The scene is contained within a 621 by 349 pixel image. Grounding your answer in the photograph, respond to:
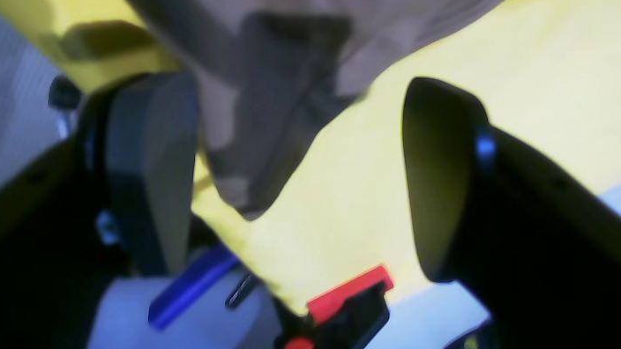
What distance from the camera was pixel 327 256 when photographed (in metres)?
0.271

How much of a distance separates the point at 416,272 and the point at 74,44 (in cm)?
26.5

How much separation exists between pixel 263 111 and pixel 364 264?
0.160 meters

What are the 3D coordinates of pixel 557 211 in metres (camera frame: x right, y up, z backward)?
(0.035, -0.005, -0.072)

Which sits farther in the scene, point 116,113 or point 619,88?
point 619,88

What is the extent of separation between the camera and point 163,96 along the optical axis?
0.092 meters

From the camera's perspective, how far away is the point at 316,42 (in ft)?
0.481

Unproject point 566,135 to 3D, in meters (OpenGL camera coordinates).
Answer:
(0.137, 0.022, -0.263)

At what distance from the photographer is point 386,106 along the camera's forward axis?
0.620 ft

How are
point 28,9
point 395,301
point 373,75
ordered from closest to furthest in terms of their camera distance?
1. point 28,9
2. point 373,75
3. point 395,301

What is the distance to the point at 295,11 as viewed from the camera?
136 millimetres

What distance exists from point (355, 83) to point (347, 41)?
2.1cm

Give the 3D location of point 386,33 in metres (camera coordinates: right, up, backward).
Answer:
(0.024, 0.046, -0.154)

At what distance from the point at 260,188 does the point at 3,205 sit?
4.98 inches

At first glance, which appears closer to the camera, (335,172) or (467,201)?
(467,201)

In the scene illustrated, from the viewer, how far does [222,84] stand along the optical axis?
147 mm

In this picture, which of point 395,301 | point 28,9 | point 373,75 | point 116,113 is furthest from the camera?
point 395,301

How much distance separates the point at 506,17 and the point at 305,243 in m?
0.141

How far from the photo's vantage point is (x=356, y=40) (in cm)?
15.1

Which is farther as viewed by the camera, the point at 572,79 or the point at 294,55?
the point at 572,79

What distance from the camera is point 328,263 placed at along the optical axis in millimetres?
276

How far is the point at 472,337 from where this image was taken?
1.732ft

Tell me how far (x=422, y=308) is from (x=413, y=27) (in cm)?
31.0
